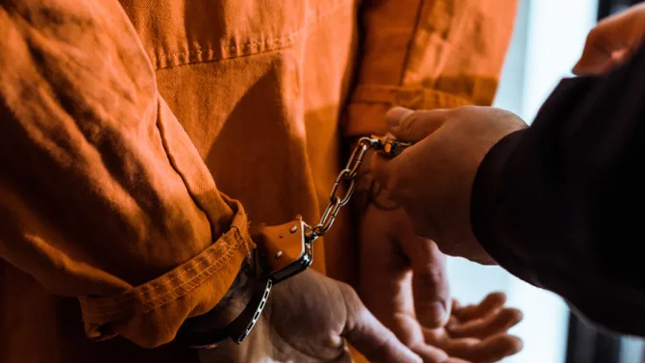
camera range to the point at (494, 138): 36.6 inches
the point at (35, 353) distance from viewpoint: 38.1 inches
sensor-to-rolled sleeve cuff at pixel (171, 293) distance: 35.1 inches
